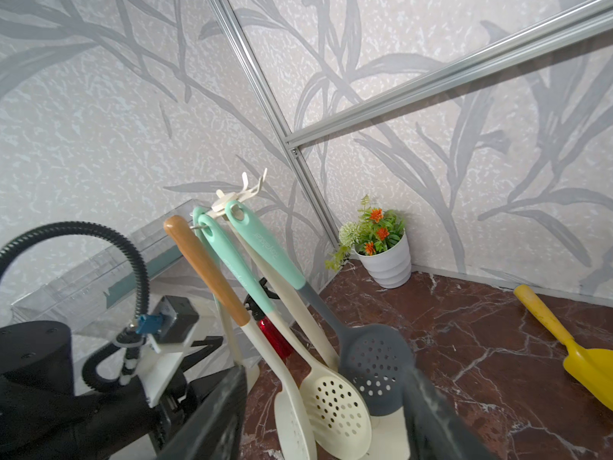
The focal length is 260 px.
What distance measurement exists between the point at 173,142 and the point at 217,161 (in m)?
0.100

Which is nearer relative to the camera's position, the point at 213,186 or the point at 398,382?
the point at 398,382

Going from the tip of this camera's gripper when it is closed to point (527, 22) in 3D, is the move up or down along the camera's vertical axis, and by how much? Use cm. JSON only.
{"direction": "up", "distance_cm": 28.9}

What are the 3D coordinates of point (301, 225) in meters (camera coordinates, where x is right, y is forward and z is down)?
(-0.013, 0.817, -0.011)

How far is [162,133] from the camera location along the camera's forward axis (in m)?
0.605

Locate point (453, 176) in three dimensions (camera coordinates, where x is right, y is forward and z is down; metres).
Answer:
(0.281, 0.477, -0.096)

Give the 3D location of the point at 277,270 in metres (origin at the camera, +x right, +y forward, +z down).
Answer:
(-0.029, 0.273, 0.040)

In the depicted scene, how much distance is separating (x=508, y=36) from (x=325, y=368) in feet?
1.455

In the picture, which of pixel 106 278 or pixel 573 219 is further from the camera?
pixel 106 278

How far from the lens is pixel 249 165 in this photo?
2.358 ft

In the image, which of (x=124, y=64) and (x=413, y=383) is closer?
(x=413, y=383)

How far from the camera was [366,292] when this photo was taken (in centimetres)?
66.9

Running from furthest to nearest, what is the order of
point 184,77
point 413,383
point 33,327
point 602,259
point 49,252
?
point 184,77 → point 49,252 → point 602,259 → point 33,327 → point 413,383

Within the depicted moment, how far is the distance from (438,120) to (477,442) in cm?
48.5

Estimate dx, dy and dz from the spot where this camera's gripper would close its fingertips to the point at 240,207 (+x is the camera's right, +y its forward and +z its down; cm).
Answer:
(-6.5, 14.4, -7.0)

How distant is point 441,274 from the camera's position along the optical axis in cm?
58.8

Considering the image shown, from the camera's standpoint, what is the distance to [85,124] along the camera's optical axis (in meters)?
0.531

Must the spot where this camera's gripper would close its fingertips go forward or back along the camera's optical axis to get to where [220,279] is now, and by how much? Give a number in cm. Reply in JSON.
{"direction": "forward", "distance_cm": 17.5}

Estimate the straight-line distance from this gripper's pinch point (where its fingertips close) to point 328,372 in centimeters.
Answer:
25.0

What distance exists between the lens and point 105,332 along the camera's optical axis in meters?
0.564

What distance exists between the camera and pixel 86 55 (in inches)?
20.76

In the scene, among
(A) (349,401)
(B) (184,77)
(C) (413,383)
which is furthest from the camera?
(B) (184,77)

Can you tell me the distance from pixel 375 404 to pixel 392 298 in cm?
31.7

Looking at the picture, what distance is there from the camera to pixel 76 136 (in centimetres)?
52.5

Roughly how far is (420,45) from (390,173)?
0.235m

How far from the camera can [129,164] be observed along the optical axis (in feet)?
1.883

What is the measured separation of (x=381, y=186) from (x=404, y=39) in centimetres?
28.0
